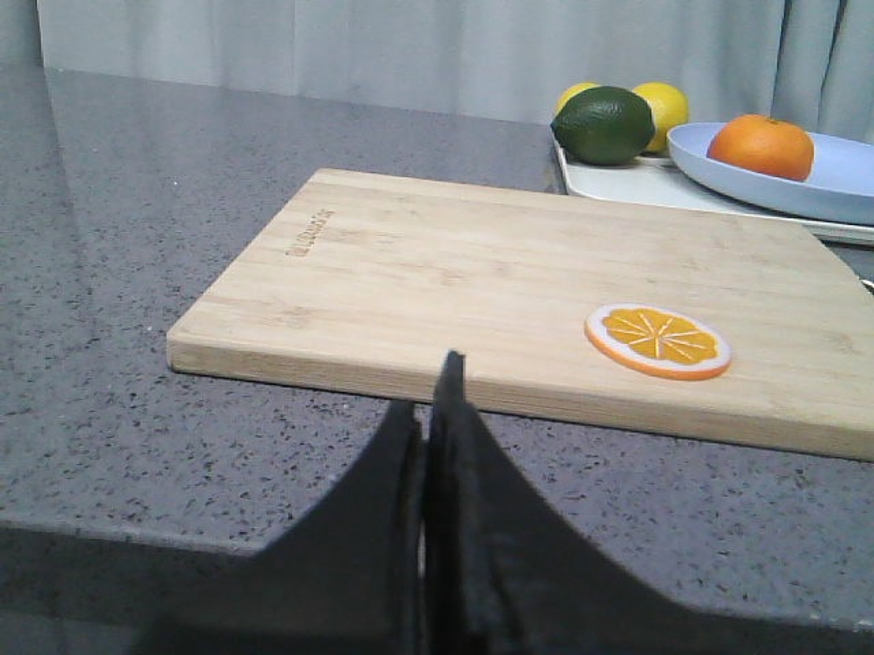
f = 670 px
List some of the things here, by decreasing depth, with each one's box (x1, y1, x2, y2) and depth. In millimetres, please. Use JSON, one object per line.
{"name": "yellow lemon", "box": [632, 82, 690, 153], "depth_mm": 624}
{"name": "light blue plate", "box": [668, 123, 874, 227], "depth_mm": 611}
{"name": "white cutting board", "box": [553, 142, 874, 246], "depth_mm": 571}
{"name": "orange fruit", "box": [707, 115, 814, 181], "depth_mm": 499}
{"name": "wooden cutting board", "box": [168, 169, 874, 460], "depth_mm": 311}
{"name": "orange slice", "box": [584, 303, 732, 381], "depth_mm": 277}

